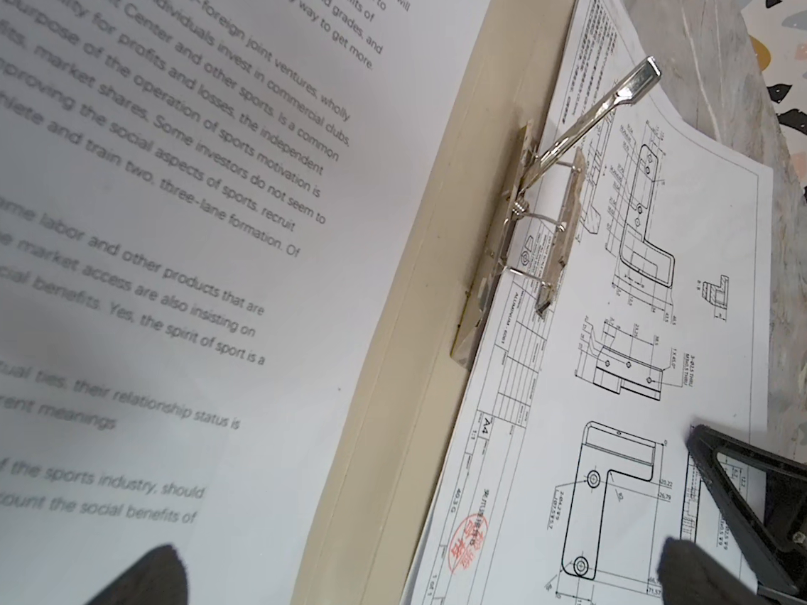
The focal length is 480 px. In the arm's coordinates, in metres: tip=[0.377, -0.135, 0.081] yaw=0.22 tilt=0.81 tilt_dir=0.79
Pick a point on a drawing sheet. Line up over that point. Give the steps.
Drawing sheet: at (568, 486)
Where the gripper would land: (272, 467)
Error right in the image ≈ 0.152 m
Error up in the image ≈ -0.047 m
Image right, in the arm's axes = (cos(yaw), sin(yaw)) = (cos(0.22), sin(0.22)) = (0.976, 0.218)
Image up, in the arm's axes = (-sin(yaw), cos(yaw)) = (-0.218, 0.976)
Move = error right × image right + error up × image up = 0.152 × (0.976, 0.218) + (-0.047) × (-0.218, 0.976) = (0.159, -0.013) m
Goal = tip + move = (0.377, -0.135) + (0.159, -0.013) = (0.536, -0.148) m
Distance to move = √(0.159² + (-0.013)²) = 0.160 m
Lined up to begin with (within 0.02 m)? 0.160 ≥ 0.02, so no
